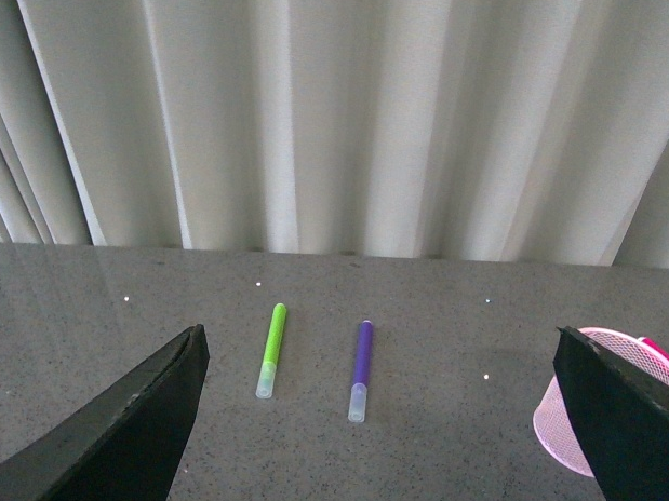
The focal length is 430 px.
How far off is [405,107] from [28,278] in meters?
0.555

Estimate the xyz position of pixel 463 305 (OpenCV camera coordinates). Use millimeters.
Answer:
(171, 72, 571)

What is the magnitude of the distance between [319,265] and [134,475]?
0.566m

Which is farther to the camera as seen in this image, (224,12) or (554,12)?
(224,12)

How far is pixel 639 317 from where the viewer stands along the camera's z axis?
0.565 meters

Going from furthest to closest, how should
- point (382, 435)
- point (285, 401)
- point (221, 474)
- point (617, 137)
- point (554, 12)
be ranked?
point (617, 137)
point (554, 12)
point (285, 401)
point (382, 435)
point (221, 474)

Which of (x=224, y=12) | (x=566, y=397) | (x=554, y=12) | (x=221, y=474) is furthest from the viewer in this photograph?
(x=224, y=12)

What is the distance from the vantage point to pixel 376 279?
24.15 inches

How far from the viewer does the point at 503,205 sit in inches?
24.02

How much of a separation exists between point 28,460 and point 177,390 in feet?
0.088

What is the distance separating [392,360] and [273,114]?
33.8cm

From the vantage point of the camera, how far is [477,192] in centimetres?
62.8

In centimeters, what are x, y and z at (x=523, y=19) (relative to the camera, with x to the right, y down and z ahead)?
(21.9, -26.8, 49.5)

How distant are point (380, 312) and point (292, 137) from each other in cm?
25.0

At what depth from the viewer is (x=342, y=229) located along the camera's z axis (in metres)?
0.659

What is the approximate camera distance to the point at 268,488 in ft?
1.154

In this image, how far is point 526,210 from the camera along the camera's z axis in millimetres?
625

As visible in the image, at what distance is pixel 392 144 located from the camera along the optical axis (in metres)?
0.566

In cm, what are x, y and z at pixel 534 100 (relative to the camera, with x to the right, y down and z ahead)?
(24.5, -18.4, 52.5)

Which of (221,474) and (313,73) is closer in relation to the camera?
(221,474)

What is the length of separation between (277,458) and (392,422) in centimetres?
11.3

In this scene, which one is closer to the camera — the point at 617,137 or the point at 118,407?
the point at 118,407

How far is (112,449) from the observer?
2.57 inches
